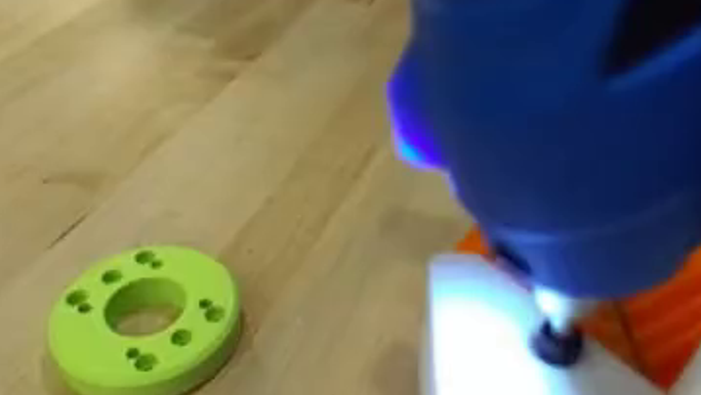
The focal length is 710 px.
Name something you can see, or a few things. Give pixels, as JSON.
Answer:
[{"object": "orange wedge", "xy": [668, 313]}]

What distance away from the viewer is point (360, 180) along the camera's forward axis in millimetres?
462

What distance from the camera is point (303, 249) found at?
0.41 meters

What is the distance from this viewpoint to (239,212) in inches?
17.25

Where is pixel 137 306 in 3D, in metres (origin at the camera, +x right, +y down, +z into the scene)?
(-0.108, 0.055, 0.373)

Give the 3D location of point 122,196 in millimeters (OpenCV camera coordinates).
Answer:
(-141, -1, 450)

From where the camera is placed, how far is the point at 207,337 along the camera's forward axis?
0.34 m

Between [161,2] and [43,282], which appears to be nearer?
[43,282]

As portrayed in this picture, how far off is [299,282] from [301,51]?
0.26 meters

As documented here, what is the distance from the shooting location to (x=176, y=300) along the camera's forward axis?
0.37 meters

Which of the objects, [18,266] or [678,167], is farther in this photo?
[18,266]

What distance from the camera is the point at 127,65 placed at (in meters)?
0.58

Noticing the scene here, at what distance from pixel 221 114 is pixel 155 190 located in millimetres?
91

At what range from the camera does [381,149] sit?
488mm

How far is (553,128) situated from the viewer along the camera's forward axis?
73mm

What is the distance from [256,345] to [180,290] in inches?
1.87

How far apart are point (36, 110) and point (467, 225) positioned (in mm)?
322
